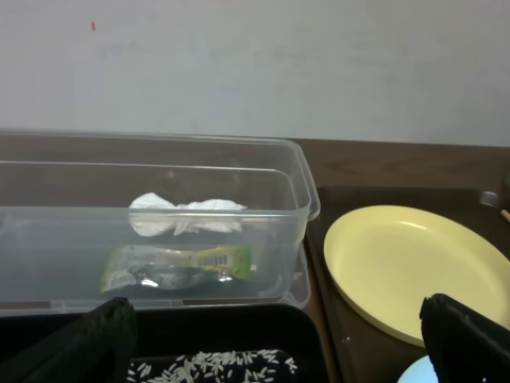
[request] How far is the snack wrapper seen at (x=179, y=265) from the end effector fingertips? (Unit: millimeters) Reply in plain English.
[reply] The gap is 205 millimetres.
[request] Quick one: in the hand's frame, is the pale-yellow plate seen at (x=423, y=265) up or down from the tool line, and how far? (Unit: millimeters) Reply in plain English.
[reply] The gripper's vertical error to the pale-yellow plate seen at (x=423, y=265), expressed in its own frame, is 149 millimetres down.
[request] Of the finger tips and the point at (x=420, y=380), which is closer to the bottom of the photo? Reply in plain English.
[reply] The point at (x=420, y=380) is nearer the bottom of the photo than the finger tips.
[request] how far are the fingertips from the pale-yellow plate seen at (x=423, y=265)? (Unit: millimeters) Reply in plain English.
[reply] 299 millimetres from the fingertips.
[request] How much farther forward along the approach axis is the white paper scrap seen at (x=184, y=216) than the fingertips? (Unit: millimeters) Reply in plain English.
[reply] 143 millimetres from the fingertips.
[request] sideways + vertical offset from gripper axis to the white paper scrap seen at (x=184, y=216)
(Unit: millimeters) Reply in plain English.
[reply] Move 66 millimetres to the left and 52 millimetres down.
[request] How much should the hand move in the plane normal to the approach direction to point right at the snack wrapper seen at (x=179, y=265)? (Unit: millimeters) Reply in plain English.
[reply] The sideways and vertical offset from the gripper's axis to the snack wrapper seen at (x=179, y=265) is 80 millimetres to the left and 106 millimetres down.
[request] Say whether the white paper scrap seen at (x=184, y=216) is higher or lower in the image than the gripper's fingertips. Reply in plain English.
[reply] In the image, the white paper scrap seen at (x=184, y=216) appears higher than the gripper's fingertips.
